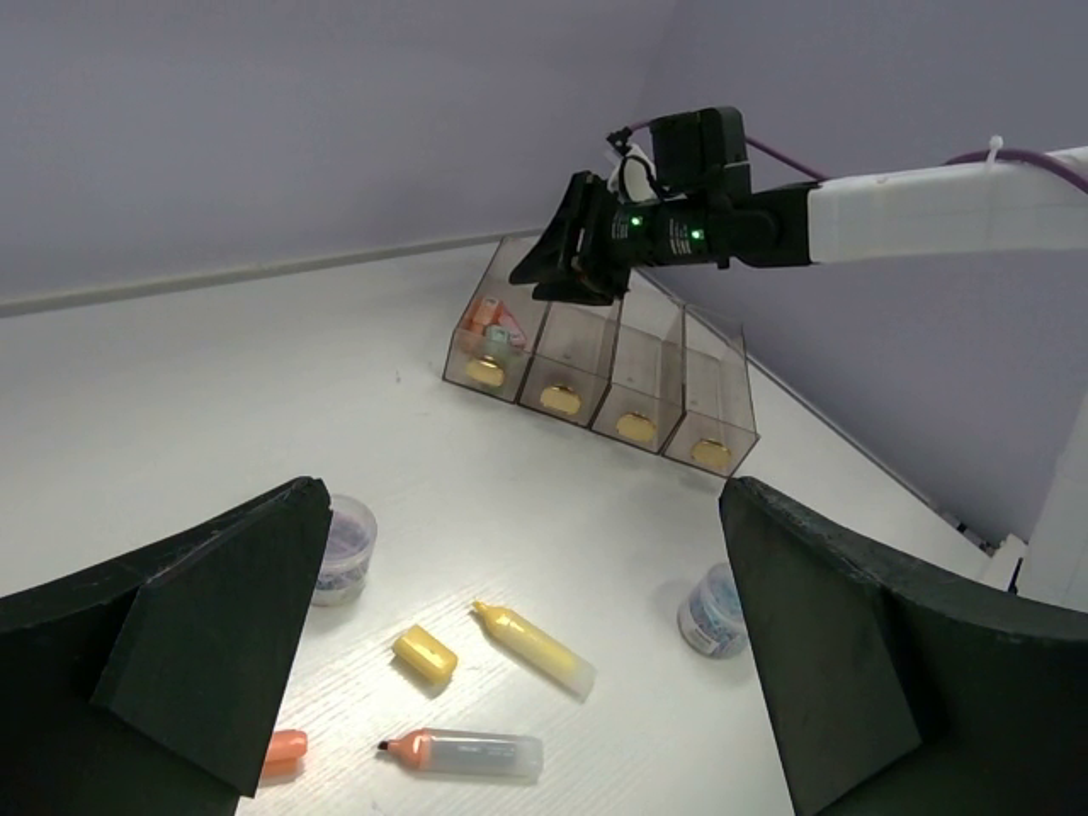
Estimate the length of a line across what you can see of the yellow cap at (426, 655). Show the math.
Actual size ≈ 4.3 cm
Edges: (401, 635), (451, 676)
Size in the image = √((451 - 401)² + (676 - 635)²) = 65 px
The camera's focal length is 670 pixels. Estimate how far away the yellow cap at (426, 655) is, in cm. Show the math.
Depth = focal length · actual size / size in the image = 670 · 4.3 / 65 = 44.3 cm
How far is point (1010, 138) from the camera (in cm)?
66.2
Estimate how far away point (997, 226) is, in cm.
40.9
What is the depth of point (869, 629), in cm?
8.2
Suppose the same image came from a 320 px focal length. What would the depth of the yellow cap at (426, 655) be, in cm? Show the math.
Depth = focal length · actual size / size in the image = 320 · 4.3 / 65 = 21.2 cm
